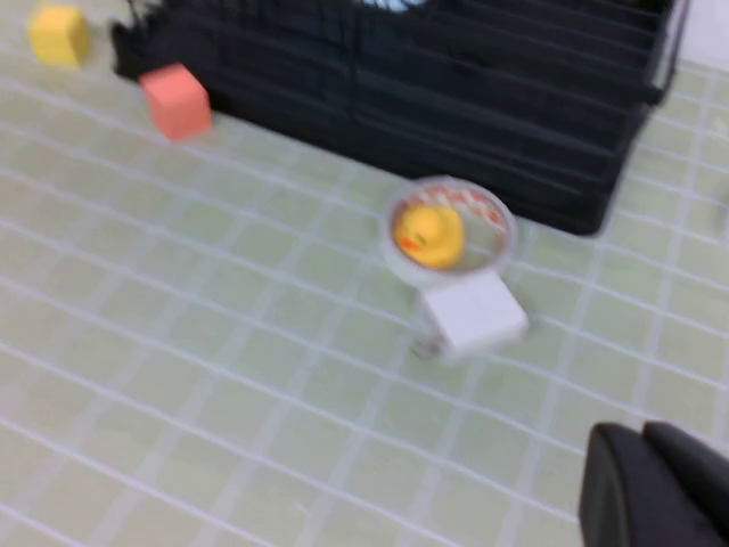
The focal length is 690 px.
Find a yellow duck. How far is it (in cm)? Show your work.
Location: (428, 230)
Edge pixels: (394, 237), (465, 237)
Span in pixels = 465 - 394 = 71 px
Physical span ≈ 4.8 cm
Depth = focal length * physical span / span in pixels = 690 * 4.8 / 71 = 46.6 cm
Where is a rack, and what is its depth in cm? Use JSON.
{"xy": [519, 97], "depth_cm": 56.1}
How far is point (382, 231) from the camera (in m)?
0.47
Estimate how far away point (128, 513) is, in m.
0.36
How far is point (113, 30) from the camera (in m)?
0.57
